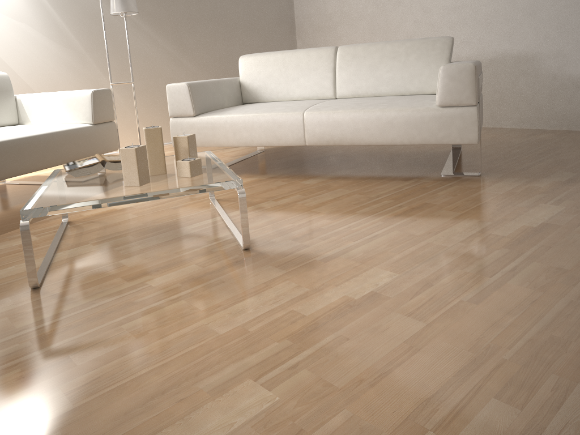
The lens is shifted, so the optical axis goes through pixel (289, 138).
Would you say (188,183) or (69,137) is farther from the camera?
(69,137)

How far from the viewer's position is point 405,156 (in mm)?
3182

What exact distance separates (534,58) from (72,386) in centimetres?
379

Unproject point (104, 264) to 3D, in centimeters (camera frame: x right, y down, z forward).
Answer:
(-64, 43, 171)

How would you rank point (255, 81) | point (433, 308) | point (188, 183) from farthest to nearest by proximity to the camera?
point (255, 81) > point (188, 183) > point (433, 308)

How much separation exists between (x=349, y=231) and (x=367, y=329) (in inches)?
27.4

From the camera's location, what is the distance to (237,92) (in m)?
3.45

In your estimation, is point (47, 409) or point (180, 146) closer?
point (47, 409)

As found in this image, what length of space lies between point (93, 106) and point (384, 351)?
240 centimetres

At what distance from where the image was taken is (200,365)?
1071 millimetres

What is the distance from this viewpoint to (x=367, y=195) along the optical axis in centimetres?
232

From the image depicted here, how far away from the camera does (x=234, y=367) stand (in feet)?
3.45

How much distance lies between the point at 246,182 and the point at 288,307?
1.52 metres

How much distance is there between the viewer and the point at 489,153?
307 centimetres

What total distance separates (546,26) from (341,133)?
2.13 meters

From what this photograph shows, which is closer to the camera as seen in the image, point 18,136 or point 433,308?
point 433,308

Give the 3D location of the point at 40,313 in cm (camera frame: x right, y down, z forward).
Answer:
(-69, 49, 137)

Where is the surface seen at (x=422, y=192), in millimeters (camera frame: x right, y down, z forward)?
(613, 254, 2299)

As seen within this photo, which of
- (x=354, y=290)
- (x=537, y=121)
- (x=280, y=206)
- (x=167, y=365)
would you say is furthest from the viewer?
(x=537, y=121)

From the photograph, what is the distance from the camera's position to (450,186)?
2382 mm

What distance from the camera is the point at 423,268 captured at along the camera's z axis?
4.83 ft

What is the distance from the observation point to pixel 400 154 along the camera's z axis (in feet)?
10.7

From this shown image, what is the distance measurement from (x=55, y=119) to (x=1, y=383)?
7.31 feet
